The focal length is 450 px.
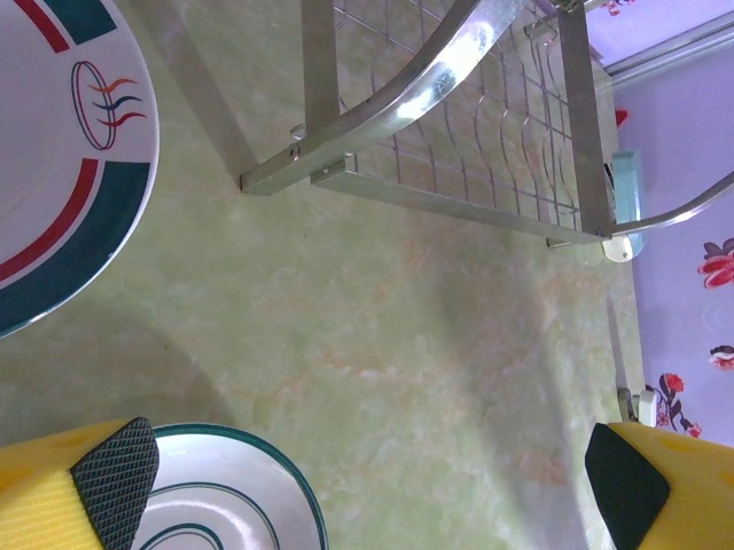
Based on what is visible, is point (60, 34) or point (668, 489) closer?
point (668, 489)

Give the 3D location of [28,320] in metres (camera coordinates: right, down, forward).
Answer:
(-0.128, 0.017, 0.169)

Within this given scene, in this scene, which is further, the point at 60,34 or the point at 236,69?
the point at 236,69

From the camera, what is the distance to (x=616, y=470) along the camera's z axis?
0.276 ft

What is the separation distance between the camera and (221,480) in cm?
22.6

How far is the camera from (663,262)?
2.418 feet

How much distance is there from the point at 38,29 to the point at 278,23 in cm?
14.4

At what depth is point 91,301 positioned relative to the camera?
0.671 feet

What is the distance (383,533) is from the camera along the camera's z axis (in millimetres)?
303

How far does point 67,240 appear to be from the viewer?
18.8 centimetres

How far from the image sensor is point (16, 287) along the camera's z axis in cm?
17.4

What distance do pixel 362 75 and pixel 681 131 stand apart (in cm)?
65.1

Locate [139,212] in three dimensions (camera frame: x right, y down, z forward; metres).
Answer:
(-0.101, -0.028, 0.199)

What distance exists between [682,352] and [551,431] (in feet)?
1.29

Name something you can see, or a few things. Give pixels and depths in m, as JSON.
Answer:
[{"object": "rack leg", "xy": [327, 69], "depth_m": 0.232}]

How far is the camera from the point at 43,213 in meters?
0.19

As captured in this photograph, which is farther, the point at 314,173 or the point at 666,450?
the point at 314,173

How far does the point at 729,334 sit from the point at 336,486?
685 millimetres
